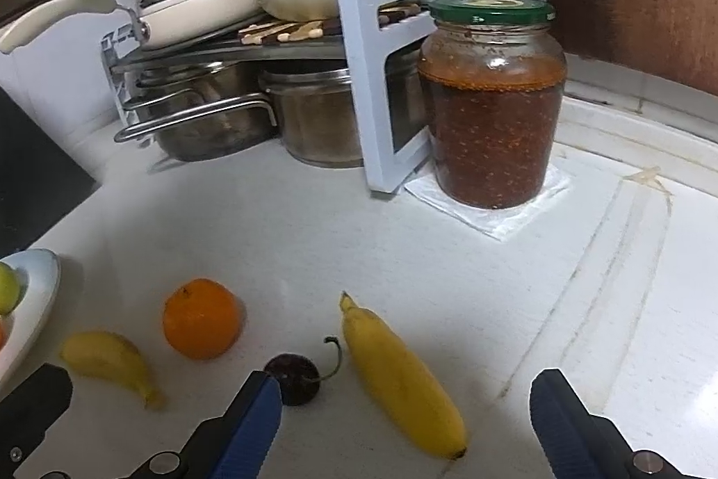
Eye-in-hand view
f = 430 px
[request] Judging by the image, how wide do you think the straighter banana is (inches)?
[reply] 1.1
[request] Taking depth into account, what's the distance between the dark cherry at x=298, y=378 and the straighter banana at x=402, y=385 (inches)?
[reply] 2.0
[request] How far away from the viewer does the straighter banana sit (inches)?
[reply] 7.2
